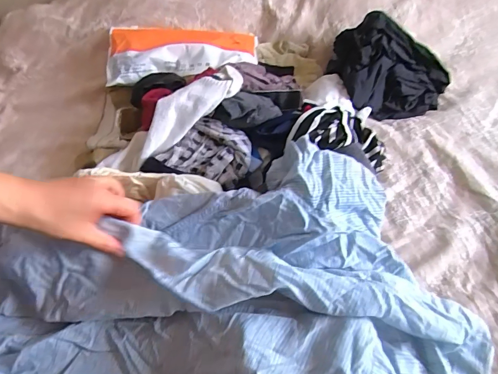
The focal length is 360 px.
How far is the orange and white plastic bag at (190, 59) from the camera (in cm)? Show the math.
Edge pixels: (108, 57), (256, 57)
Physical span ≈ 26.8 cm
Span in pixels = 256 - 108 = 148 px
Depth = focal length × physical span / span in pixels = 360 × 26.8 / 148 = 65.2 cm
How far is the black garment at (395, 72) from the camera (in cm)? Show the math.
Edge pixels: (341, 31), (435, 109)
Physical span ≈ 21.4 cm
Span in pixels = √((435 - 341)² + (109 - 31)²) = 122 px
Depth = focal length × physical span / span in pixels = 360 × 21.4 / 122 = 63.1 cm
